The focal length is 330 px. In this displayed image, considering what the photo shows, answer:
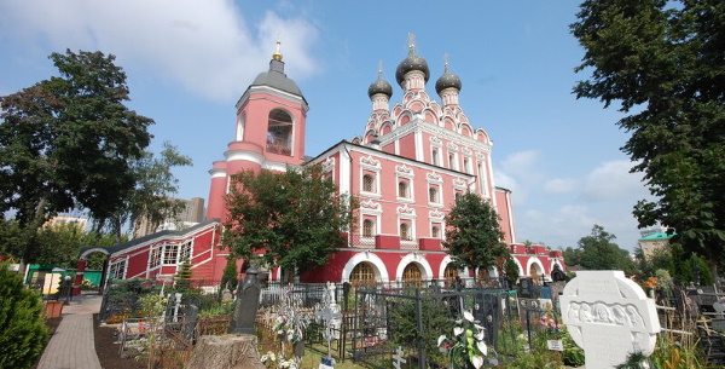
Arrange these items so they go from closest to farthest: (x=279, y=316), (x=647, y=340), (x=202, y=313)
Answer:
(x=647, y=340) < (x=279, y=316) < (x=202, y=313)

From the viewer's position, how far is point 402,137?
90.0ft

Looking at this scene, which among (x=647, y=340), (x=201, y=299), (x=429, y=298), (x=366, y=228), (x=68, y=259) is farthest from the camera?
(x=68, y=259)

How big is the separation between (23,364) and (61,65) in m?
21.6

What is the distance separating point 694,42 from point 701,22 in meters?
1.67

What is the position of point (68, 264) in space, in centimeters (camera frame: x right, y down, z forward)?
(-3348, 908, 3706)

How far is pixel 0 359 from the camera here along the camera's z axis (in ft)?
13.4

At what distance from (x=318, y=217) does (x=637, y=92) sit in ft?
44.4

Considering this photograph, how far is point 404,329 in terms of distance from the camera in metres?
6.40

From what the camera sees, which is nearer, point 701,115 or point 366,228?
point 701,115

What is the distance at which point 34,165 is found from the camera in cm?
1647

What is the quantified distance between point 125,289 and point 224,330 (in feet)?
22.6

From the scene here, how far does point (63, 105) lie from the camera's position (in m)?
17.9

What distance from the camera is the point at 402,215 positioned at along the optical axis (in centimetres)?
2177

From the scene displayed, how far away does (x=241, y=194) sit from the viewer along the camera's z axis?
16109 millimetres

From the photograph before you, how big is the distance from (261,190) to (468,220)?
11402mm

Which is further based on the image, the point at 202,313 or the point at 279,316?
the point at 202,313

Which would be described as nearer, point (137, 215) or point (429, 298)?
point (429, 298)

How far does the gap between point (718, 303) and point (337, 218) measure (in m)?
13.0

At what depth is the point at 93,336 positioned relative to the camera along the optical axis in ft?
30.5

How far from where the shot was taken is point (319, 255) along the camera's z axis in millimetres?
15711

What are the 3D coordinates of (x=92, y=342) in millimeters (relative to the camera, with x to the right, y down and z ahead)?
(-7145, 4188, 8617)

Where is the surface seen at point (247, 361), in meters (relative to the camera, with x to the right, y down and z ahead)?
(-1.68, 2.56, 4.73)
